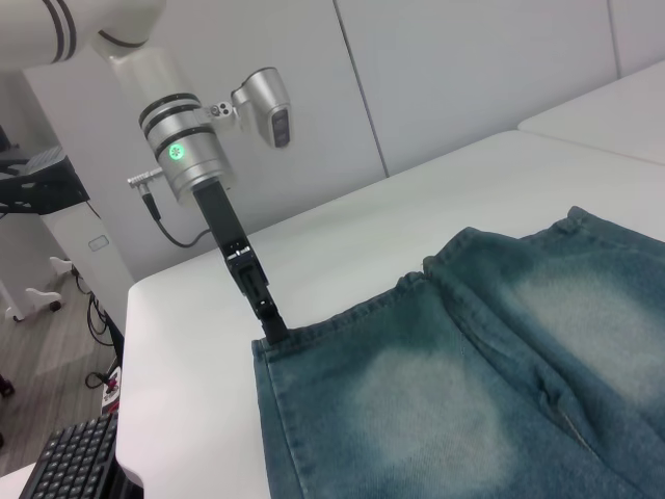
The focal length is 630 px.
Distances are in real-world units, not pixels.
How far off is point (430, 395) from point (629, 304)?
166mm

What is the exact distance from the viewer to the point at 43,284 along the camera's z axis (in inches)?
150.78

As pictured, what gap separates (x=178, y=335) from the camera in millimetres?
679

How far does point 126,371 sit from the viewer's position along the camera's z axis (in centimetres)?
64.4

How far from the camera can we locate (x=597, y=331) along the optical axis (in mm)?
459

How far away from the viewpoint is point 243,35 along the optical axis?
812 millimetres

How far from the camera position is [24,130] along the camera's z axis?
3211mm

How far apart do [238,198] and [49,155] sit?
1441 millimetres

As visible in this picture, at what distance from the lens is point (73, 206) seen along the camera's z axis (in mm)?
1827

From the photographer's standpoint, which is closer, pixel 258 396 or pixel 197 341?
pixel 258 396

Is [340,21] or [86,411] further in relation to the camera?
[86,411]

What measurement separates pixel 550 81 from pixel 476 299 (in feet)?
1.829

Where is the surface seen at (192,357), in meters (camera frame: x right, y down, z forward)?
(-0.145, 0.104, 0.625)

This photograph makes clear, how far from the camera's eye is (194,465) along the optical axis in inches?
18.68

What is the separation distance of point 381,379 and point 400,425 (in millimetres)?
58

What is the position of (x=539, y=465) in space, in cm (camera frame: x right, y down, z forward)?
(11.4, 12.1, 35.9)

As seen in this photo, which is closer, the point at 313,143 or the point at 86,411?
the point at 313,143

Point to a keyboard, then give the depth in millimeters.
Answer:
(73, 462), 625 millimeters
